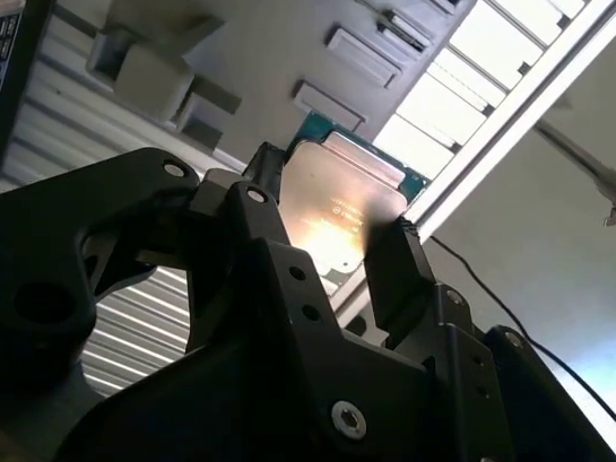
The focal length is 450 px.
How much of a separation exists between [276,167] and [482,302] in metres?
1.576

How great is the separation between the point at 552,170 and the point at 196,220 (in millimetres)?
1403

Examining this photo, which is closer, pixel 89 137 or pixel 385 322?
pixel 385 322

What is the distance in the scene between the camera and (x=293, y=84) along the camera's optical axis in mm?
343

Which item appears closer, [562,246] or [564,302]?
[562,246]

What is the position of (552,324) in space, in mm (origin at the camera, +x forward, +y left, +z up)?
(1620, -898, -345)

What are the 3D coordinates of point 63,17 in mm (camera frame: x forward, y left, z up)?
(326, 180, 157)

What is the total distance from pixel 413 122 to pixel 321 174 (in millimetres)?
253

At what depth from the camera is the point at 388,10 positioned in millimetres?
312

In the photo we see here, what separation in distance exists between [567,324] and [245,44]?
5.593 ft

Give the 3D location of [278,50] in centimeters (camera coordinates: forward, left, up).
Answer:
(32.9, 2.2, 13.5)

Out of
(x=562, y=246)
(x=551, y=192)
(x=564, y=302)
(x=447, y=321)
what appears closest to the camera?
(x=447, y=321)

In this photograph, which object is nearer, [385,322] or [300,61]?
[385,322]

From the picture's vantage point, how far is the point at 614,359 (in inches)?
67.88

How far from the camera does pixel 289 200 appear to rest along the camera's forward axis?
14.3 cm

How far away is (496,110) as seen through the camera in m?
0.357

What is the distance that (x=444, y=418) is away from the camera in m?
0.077

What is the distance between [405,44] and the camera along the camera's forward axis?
0.308 metres

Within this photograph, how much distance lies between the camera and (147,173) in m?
0.099

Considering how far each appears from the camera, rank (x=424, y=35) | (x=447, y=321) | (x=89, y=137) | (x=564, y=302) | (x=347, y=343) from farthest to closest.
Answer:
(x=564, y=302)
(x=89, y=137)
(x=424, y=35)
(x=447, y=321)
(x=347, y=343)

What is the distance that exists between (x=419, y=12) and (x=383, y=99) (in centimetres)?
6.7

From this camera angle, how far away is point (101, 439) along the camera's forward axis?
5.5 cm

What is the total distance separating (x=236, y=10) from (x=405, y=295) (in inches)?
10.59
